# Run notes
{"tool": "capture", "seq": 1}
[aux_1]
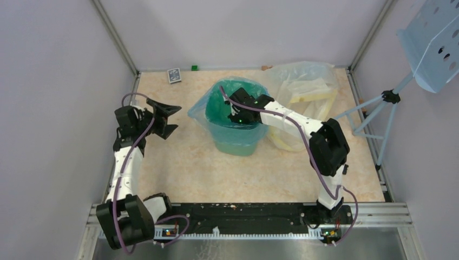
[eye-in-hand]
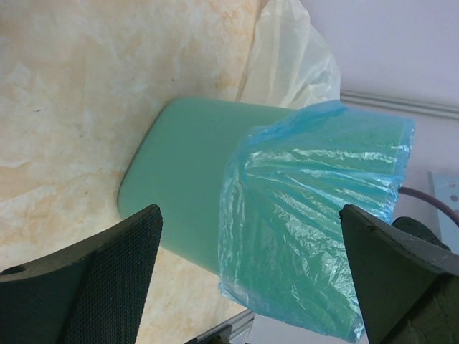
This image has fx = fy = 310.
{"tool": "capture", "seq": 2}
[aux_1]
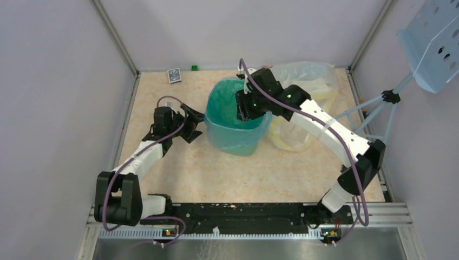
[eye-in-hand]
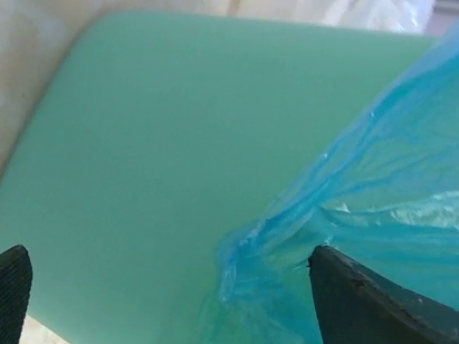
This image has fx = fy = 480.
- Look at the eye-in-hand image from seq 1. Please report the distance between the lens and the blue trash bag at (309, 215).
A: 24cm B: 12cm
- A
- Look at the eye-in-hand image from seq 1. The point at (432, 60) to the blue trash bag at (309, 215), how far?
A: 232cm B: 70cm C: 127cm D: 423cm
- B
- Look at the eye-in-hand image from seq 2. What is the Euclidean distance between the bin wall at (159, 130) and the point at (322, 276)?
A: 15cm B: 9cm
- B
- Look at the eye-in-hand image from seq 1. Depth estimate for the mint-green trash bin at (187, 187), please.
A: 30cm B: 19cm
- A
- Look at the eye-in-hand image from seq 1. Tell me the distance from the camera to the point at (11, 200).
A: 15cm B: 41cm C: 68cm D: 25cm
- D
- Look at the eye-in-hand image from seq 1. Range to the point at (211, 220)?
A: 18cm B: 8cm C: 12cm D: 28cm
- D
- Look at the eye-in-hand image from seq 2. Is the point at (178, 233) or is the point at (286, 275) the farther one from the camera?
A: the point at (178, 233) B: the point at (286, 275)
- A
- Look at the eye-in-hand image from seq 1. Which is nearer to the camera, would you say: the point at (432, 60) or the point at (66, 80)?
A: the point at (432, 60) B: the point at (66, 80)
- B
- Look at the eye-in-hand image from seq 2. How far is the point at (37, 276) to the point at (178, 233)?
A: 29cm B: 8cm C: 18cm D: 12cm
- B
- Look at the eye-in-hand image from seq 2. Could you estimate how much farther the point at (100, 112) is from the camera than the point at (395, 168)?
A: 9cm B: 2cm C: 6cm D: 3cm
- C
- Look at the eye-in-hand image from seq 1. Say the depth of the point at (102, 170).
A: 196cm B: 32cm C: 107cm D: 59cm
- B
